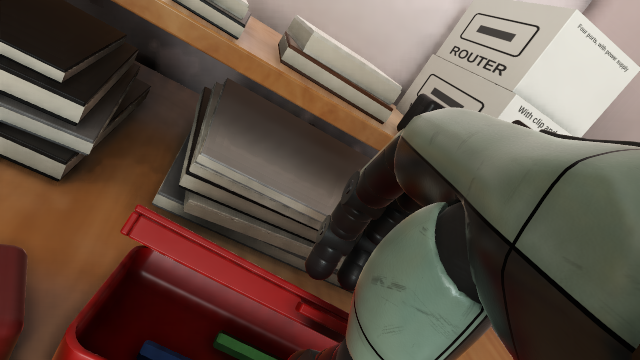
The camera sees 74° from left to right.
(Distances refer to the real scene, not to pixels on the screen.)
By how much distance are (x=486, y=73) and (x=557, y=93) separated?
69mm

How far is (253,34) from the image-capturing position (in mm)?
380

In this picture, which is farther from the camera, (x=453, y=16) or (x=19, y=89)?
(x=453, y=16)

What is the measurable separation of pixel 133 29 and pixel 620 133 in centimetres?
57.6

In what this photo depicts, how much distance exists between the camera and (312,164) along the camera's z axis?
0.39 metres

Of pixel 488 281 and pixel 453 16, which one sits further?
pixel 453 16

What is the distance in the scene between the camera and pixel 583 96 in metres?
0.40

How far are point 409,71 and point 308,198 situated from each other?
0.35m

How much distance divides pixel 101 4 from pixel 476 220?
54.8cm

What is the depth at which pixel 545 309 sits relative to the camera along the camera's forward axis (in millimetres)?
60

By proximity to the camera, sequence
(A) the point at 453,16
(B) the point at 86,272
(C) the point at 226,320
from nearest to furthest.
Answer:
(B) the point at 86,272
(C) the point at 226,320
(A) the point at 453,16

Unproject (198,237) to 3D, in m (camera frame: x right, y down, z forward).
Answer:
(-0.045, 0.021, 0.157)

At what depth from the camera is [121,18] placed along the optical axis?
1.660 ft

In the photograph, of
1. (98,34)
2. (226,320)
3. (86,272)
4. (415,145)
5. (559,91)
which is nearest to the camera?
(415,145)

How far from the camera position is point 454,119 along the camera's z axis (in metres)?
0.12

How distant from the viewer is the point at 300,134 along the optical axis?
45.2 cm

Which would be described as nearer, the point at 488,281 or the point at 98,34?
the point at 488,281

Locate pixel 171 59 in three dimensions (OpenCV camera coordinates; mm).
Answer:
(-187, -152, 536)

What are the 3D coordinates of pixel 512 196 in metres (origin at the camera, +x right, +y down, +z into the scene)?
(0.033, 0.003, 0.073)

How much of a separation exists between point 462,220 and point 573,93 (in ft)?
1.27

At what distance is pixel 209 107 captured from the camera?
0.39m

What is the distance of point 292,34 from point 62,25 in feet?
0.58

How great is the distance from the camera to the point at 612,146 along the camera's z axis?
0.236 ft
